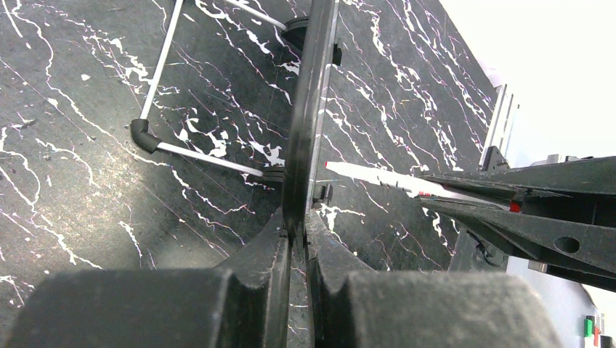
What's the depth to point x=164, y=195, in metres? Approx. 0.226 metres
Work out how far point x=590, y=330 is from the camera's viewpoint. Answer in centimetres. Approx. 64.4 centimetres
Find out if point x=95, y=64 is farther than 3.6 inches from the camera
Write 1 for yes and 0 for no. 1
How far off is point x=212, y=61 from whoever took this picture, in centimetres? Approx. 27.2 centimetres
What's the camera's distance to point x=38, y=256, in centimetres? Approx. 18.0 centimetres
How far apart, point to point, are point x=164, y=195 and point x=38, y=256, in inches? Approx. 3.1 inches
